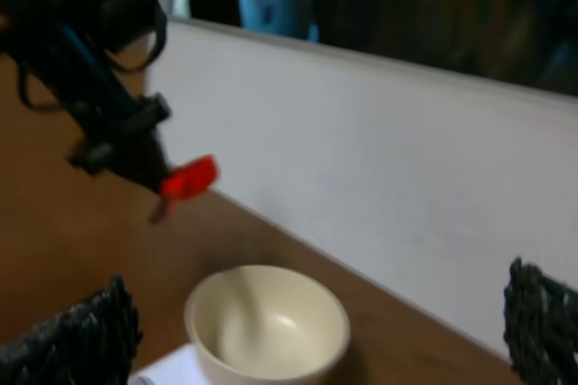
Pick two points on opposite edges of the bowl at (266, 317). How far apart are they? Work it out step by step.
Actual size ≈ 16.4 cm
Opposite edges: (186, 325), (348, 325)
Size in the image = 348 − 186 = 162 px
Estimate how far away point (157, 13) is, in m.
0.353
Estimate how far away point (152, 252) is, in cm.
62.9
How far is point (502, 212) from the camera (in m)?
0.526
